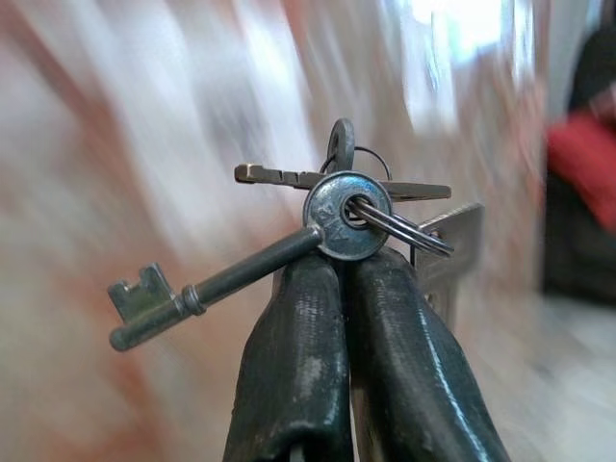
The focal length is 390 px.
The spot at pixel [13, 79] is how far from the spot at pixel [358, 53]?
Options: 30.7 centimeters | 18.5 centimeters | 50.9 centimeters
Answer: 18.5 centimeters
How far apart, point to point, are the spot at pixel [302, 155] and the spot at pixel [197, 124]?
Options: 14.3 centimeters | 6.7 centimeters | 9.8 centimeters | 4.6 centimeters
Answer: 6.7 centimeters
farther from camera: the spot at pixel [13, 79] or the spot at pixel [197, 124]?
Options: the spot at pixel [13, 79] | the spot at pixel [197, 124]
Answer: the spot at pixel [197, 124]
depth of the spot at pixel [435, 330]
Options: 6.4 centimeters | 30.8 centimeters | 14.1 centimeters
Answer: 6.4 centimeters
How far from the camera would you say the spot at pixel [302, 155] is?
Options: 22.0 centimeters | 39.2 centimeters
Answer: 22.0 centimeters
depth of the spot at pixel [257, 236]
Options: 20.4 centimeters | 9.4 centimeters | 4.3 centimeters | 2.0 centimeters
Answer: 20.4 centimeters
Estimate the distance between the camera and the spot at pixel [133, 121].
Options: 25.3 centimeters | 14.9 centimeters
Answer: 14.9 centimeters
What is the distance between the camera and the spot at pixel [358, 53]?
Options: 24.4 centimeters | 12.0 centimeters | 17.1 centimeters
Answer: 24.4 centimeters
